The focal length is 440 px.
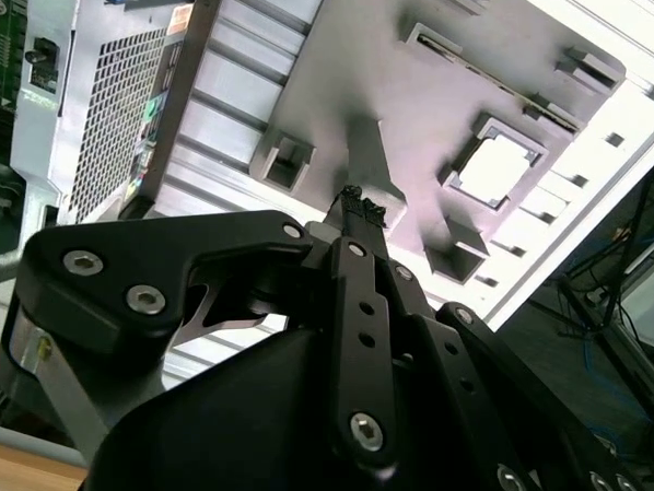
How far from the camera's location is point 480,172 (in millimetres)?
341

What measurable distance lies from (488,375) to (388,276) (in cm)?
3.7

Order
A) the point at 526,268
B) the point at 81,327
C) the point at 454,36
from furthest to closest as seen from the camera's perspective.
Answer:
the point at 526,268 > the point at 454,36 > the point at 81,327

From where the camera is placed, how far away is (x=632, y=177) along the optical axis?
363 millimetres

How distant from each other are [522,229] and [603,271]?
1.146m

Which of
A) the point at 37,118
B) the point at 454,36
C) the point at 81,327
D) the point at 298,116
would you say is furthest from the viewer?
the point at 298,116

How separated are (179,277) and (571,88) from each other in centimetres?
34.0

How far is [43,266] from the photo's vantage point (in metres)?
0.069

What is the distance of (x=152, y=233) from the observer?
8.9 centimetres

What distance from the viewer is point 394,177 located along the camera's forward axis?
1.188 ft

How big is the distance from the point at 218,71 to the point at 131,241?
10.97 inches

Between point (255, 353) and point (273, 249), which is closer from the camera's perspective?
point (255, 353)

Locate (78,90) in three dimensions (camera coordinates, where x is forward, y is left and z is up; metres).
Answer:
(0.182, 0.106, 0.066)

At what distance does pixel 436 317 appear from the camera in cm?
12.1

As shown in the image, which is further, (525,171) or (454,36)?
(525,171)

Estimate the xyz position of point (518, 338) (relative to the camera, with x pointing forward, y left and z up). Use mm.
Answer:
(1563, -691, -335)

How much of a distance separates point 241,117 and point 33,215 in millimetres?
174

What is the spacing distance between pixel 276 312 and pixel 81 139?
15.7cm

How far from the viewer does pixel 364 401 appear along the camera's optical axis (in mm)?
69

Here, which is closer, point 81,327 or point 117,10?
point 81,327

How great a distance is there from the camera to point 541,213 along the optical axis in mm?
384

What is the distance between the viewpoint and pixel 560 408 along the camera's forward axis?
9.7 cm

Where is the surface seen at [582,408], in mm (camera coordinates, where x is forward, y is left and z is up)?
(1751, -1035, -661)
